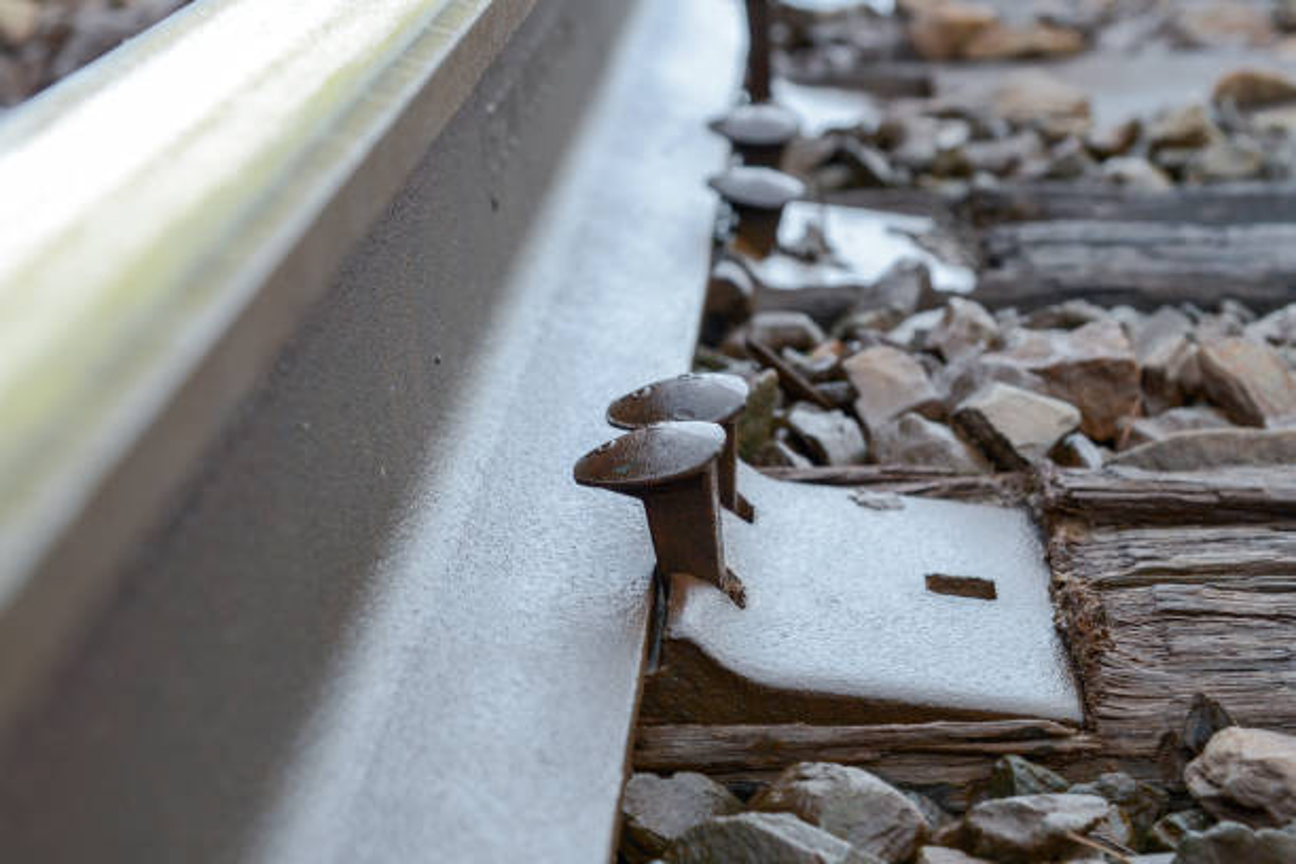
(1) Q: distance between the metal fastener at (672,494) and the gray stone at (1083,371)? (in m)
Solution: 0.217 m
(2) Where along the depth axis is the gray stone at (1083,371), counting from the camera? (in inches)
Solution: 28.5 in
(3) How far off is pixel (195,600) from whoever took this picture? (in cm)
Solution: 44.7 cm
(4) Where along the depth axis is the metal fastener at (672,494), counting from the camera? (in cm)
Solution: 55.5 cm
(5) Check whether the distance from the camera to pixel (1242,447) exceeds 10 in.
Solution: yes
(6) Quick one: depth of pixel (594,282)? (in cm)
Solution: 74.4 cm
